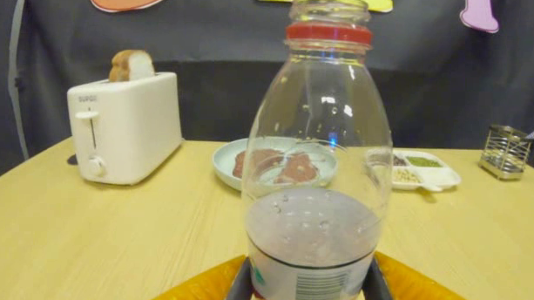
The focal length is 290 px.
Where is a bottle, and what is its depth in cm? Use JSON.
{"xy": [315, 182], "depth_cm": 9.3}
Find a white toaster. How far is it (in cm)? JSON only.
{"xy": [125, 124], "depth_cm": 32.3}
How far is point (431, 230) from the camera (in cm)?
31.2
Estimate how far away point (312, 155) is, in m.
0.092
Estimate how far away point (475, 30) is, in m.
0.666
